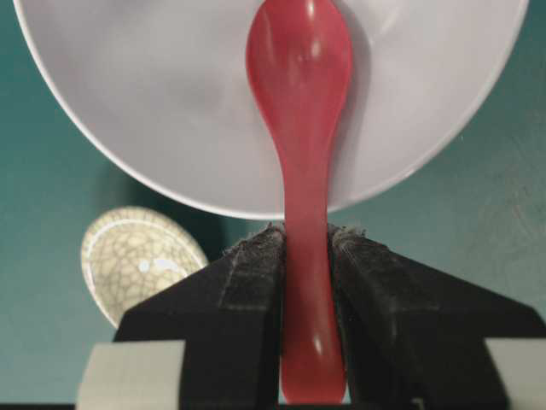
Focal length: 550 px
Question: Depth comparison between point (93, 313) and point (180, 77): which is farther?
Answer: I think point (93, 313).

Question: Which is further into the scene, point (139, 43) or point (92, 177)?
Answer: Point (92, 177) sits farther back.

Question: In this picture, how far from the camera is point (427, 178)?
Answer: About 231 millimetres from the camera.

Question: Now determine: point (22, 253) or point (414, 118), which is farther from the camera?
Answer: Point (22, 253) is the farther one.

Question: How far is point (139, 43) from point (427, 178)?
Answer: 126 millimetres

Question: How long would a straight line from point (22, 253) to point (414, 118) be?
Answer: Approximately 226 millimetres.

